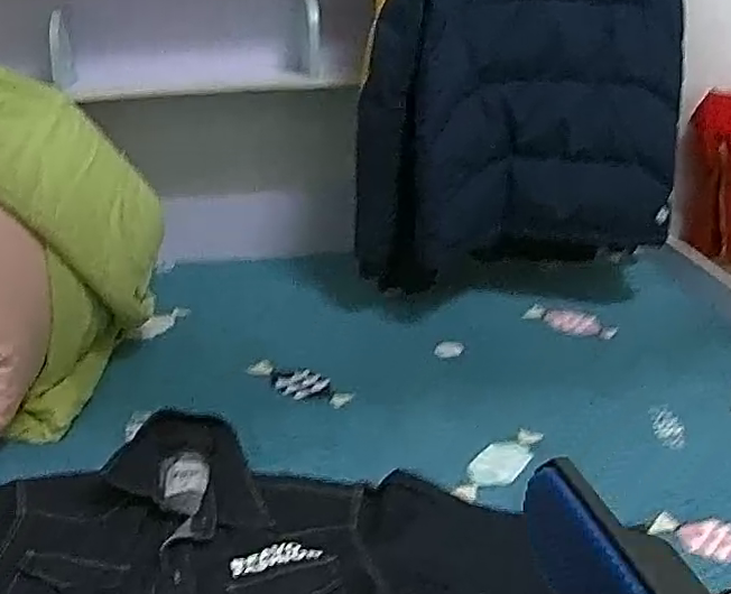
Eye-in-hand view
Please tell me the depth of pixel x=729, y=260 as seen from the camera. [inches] I'd say 60.2 in.
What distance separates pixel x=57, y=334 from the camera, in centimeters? I'd estimate 88.7 cm.
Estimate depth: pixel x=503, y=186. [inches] About 45.5 in.
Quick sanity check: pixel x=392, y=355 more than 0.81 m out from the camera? Yes.
